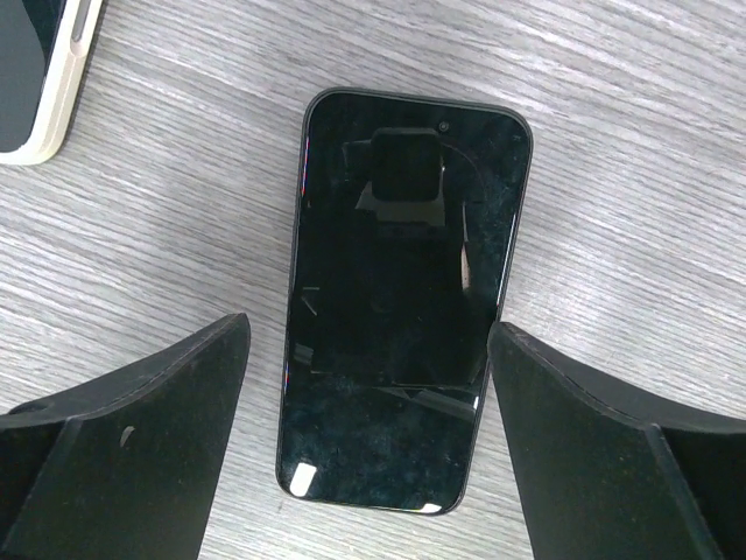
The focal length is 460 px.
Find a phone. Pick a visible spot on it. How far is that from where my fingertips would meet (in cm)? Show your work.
Where the fingertips would meet: at (366, 334), depth ≈ 14.9 cm
Phone: at (413, 181), depth ≈ 14.3 cm
Forward = object depth - fingertip depth = 14.3 - 14.9 = -0.6 cm
Right of the fingertips ≈ 1.5 cm
Down from the fingertips ≈ -4.9 cm
Straight-line distance = √(forward² + right² + down²) = √((-0.6)² + 1.5² + (-4.9)²) = 5.2 cm
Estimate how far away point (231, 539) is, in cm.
18.3
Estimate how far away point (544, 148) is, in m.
0.148
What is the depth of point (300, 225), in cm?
14.7
